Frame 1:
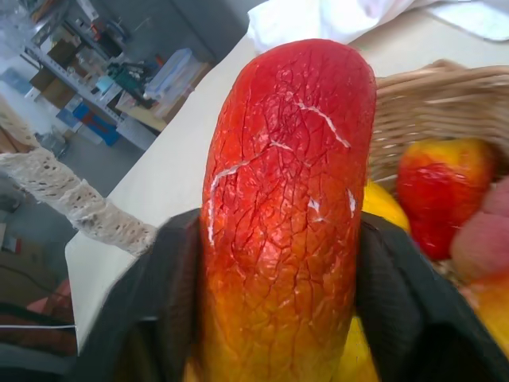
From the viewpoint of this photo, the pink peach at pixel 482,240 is 0.155m away.
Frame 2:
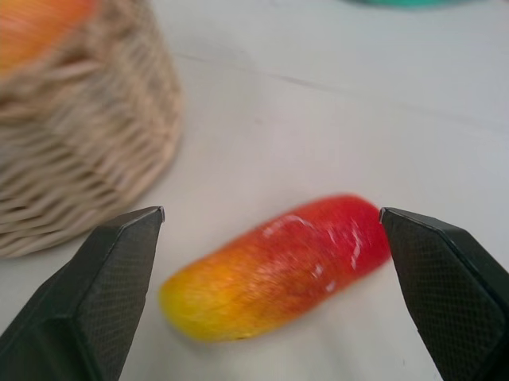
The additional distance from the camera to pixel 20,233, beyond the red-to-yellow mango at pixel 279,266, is 0.028m.
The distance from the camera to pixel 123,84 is 0.153m.
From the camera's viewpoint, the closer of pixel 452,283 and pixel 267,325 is pixel 452,283.
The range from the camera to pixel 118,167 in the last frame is 0.169m.
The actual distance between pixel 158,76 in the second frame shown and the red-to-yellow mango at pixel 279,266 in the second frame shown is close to 0.126m.
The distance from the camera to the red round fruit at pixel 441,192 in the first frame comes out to 0.181m.
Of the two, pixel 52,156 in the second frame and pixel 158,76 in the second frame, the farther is pixel 158,76 in the second frame.
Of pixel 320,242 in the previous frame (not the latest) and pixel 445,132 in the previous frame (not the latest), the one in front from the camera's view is pixel 320,242 in the previous frame (not the latest).
